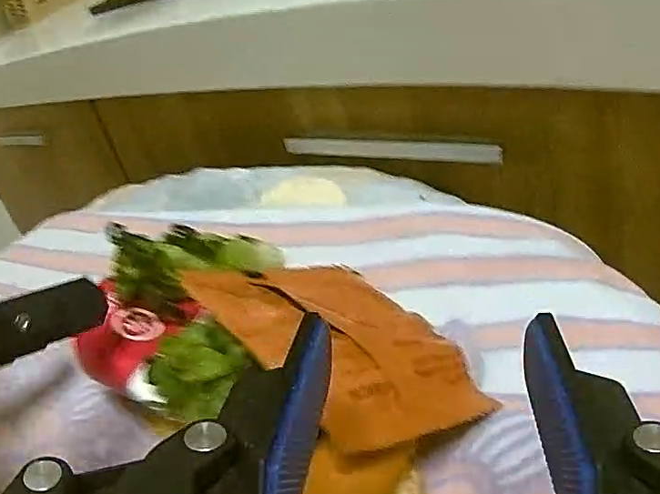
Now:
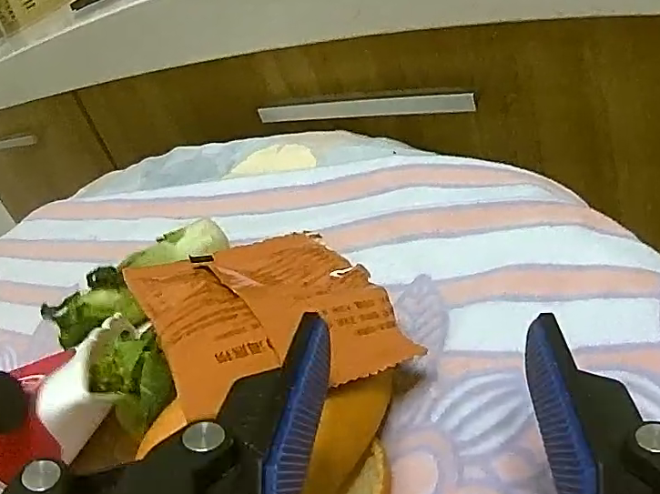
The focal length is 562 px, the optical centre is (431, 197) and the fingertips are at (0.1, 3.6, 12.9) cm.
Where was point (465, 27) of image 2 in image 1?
[498, 87]
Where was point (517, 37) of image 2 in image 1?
[546, 100]
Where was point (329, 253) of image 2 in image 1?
[379, 297]
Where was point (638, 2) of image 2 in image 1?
out of view
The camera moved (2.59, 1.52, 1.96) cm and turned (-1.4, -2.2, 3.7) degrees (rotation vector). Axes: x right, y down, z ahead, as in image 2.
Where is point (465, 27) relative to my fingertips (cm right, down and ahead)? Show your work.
Same point in image 1: (498, 87)
Lens distortion: small
Without the rotation = (498, 87) rotated by (1.4, 2.2, -3.7) degrees = (513, 67)
Parallax in x = 513 − 465 = 48 px
Pixels from centre = 513 − 431 = 82 px
Depth = (focal length × move right − pixels from centre × move ahead) / parallax = (562 × 2.59 − 82 × 1.96) / 48 = (1455.58 − 160.72) / 48 = 1294.86 / 48 = 27.0 cm
Right of the camera ≈ 1.7 cm
Down from the camera ≈ -8.4 cm
Offset = (right, down, depth) − fingertips = (1.7, -8.4, 27.0) − (0.1, 3.6, 12.9) = (1.6, -12.0, 14.1) cm
Would the fingertips close on that exact spot? no
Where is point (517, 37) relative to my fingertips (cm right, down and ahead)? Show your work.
Same point in image 1: (546, 100)
Lens distortion: small
Without the rotation = (546, 100) rotated by (1.4, 2.2, -3.7) degrees = (562, 77)
Parallax in x = 562 − 517 = 45 px
Pixels from centre = 562 − 431 = 131 px
Depth = (focal length × move right − pixels from centre × move ahead) / parallax = (562 × 2.59 − 131 × 1.96) / 45 = (1455.58 − 256.76) / 45 = 1198.82 / 45 = 26.6 cm
Right of the camera ≈ 4.2 cm
Down from the camera ≈ -7.9 cm
Offset = (right, down, depth) − fingertips = (4.2, -7.9, 26.6) − (0.1, 3.6, 12.9) = (4.1, -11.5, 13.7) cm
Would the fingertips close on that exact spot? no
